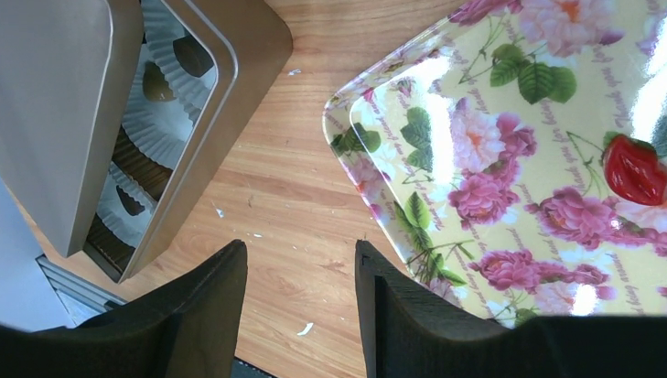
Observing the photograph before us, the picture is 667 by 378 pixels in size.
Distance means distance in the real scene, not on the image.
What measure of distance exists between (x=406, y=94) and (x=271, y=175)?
125 mm

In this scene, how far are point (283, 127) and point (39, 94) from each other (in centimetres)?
16.8

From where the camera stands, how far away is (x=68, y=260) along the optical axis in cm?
61.3

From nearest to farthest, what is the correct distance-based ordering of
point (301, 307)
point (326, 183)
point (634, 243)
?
1. point (634, 243)
2. point (326, 183)
3. point (301, 307)

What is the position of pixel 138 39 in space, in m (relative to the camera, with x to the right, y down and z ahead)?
(-0.094, -0.072, 0.187)

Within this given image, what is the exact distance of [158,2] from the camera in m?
0.244

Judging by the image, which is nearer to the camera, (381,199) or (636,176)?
(636,176)

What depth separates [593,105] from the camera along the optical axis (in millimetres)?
171

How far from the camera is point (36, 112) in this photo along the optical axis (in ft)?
0.899

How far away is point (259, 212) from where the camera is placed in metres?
0.319

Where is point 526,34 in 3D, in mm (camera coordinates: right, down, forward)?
(81, -65, 170)

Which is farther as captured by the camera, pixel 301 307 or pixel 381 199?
pixel 301 307

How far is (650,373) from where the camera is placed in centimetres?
3.1

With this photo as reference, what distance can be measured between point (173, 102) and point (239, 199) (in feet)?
0.299

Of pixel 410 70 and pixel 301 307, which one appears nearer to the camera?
pixel 410 70

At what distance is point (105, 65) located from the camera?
0.189 metres

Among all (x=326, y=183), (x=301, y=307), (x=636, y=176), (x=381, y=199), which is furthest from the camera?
(x=301, y=307)

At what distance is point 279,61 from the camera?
0.748 feet

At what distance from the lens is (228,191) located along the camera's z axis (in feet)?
1.066

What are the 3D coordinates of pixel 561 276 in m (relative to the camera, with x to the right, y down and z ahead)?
(0.122, 0.047, 0.214)

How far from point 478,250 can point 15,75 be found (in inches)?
13.04

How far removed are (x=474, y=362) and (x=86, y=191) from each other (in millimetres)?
319

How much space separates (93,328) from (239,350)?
0.438 meters
